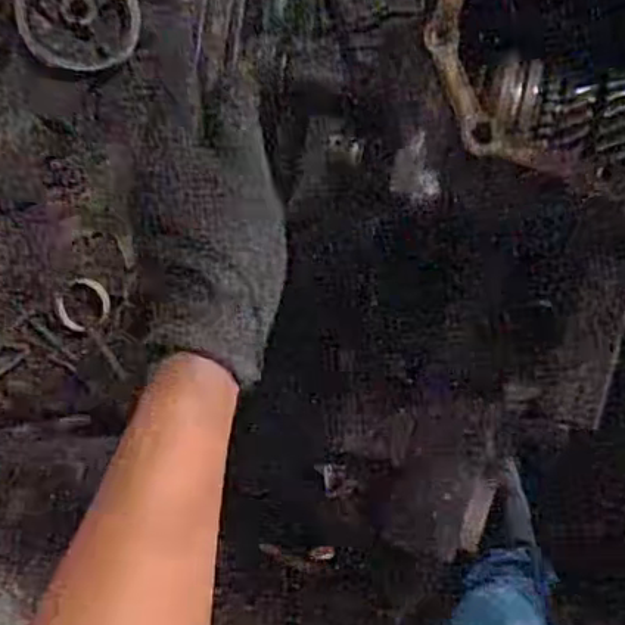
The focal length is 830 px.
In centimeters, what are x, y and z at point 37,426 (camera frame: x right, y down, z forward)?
(-42.7, 17.8, 129.5)

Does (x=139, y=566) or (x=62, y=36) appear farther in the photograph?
(x=62, y=36)

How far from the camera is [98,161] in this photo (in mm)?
1303

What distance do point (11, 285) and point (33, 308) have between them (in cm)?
5.7

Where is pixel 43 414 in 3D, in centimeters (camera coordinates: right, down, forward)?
(-41.9, 16.0, 129.8)

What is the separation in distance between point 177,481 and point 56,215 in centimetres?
105.3

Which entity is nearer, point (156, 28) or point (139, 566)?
point (139, 566)

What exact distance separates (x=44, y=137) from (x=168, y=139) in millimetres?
185

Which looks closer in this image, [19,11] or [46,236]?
[19,11]

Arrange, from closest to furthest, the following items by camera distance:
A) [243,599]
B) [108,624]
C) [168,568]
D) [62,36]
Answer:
[108,624]
[168,568]
[243,599]
[62,36]

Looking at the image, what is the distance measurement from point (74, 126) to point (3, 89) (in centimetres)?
10.9

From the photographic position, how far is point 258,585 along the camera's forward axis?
111.7cm

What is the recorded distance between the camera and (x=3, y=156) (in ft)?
4.136

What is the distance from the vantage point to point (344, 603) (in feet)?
3.731

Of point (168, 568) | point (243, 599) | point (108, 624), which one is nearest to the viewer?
point (108, 624)

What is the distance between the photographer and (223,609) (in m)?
1.091

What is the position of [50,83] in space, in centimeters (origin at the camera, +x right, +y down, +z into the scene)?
(-39.0, -34.1, 125.8)

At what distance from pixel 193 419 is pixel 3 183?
3.400 feet

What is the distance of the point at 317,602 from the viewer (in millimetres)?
1127

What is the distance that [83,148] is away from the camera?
1.294 m

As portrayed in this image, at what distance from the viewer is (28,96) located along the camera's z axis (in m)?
1.258

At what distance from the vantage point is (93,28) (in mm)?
1221

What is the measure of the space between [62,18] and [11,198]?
0.277 metres
